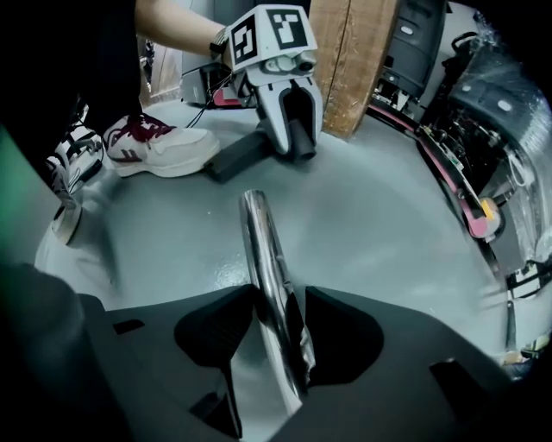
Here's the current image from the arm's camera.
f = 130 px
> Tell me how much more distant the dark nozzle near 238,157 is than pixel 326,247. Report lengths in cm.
Around 3.1 cm.
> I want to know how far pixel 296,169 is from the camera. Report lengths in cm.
Around 19.6 cm.
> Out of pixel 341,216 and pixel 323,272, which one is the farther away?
Pixel 341,216.
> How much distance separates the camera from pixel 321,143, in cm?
Around 24.7 cm.
